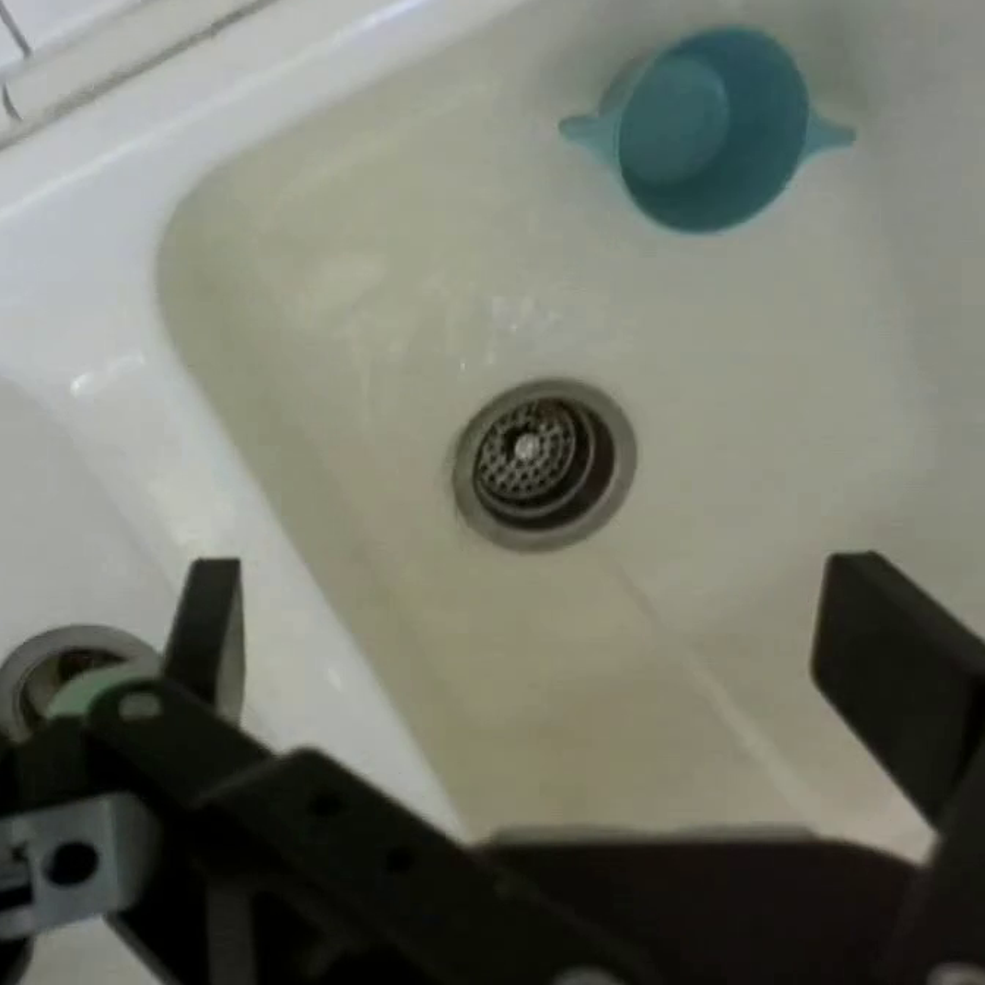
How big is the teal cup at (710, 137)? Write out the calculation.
Real span ≈ 9.1 cm
Opposite edges: (649, 60), (765, 206)
Span in the image = √((765 − 649)² + (206 − 60)²) = 186 px
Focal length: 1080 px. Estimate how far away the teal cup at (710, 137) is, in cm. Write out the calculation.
Depth = focal length × real span ÷ span in the image = 1080 × 9.1 ÷ 186 = 52.8 cm
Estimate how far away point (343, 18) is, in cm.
33.7
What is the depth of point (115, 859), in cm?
11.5
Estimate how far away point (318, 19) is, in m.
0.336
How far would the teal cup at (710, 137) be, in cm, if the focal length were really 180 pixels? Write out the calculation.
Depth = focal length × real span ÷ span in the image = 180 × 9.1 ÷ 186 = 8.8 cm
